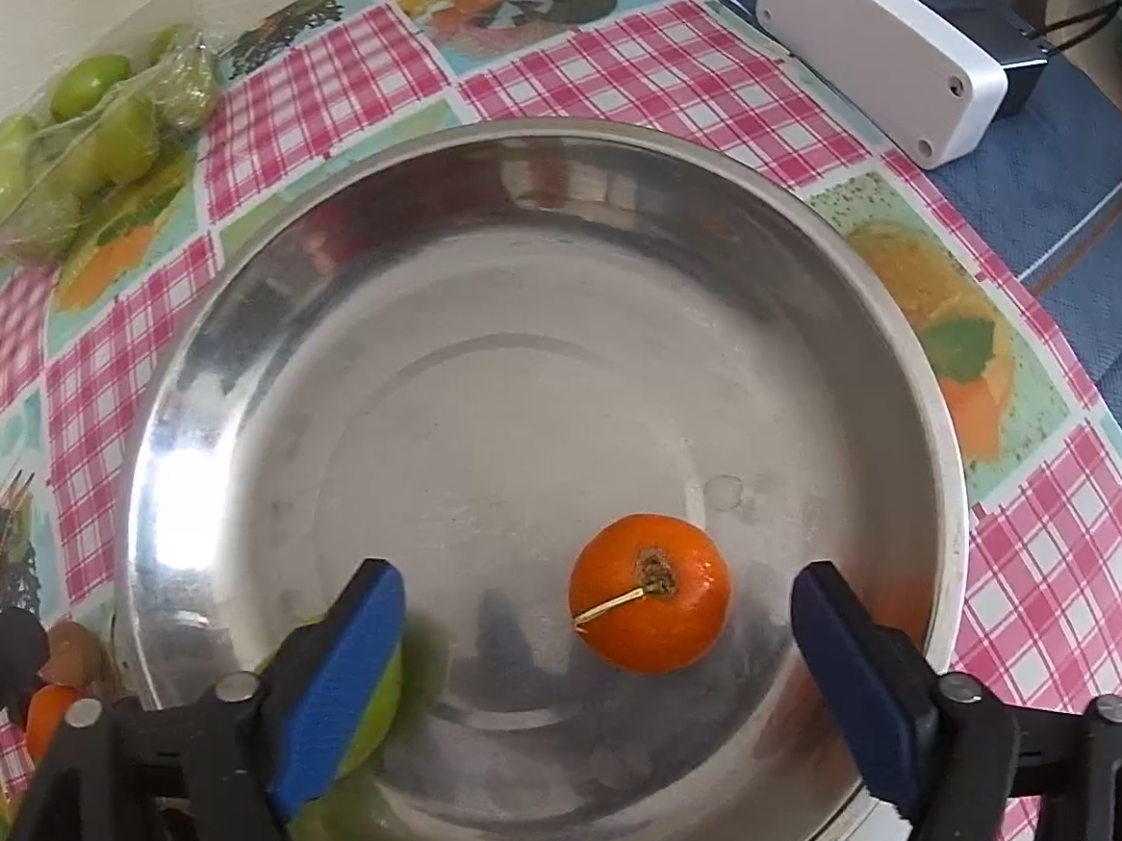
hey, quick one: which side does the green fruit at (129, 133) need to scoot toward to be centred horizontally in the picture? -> right
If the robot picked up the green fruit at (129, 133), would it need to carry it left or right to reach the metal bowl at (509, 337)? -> right
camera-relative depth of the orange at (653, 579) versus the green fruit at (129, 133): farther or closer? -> closer
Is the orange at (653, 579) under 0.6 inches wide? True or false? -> false
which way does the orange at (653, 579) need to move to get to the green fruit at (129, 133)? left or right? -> left
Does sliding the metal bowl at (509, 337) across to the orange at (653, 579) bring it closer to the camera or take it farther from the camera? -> closer
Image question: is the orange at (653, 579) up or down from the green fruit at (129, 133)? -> down
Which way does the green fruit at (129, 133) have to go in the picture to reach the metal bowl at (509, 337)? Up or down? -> down
